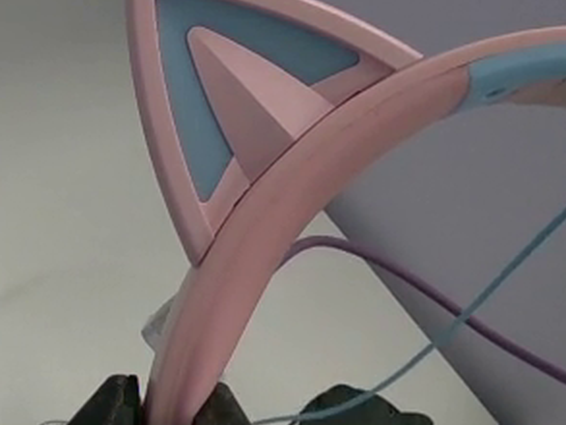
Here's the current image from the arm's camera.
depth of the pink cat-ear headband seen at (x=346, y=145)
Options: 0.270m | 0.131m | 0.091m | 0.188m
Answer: 0.131m
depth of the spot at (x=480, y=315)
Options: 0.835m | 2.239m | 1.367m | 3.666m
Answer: 0.835m
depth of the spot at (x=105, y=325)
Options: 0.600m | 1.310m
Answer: 0.600m
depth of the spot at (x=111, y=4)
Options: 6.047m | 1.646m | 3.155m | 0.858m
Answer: 0.858m
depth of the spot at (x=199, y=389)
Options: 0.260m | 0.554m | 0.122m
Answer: 0.122m
